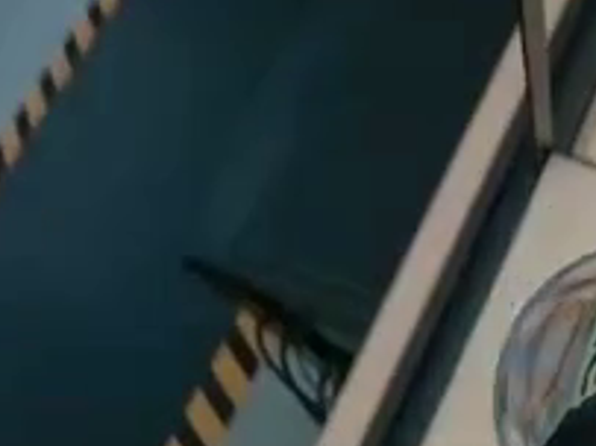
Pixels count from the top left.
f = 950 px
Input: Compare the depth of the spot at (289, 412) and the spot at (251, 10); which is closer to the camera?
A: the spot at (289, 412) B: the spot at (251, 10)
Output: A
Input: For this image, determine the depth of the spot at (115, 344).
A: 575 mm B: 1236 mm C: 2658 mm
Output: B
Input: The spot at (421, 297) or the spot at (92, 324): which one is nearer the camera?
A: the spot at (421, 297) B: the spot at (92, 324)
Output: A
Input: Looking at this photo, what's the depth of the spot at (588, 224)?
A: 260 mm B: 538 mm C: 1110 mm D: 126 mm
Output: A
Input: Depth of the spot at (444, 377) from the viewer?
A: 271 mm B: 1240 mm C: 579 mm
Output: A
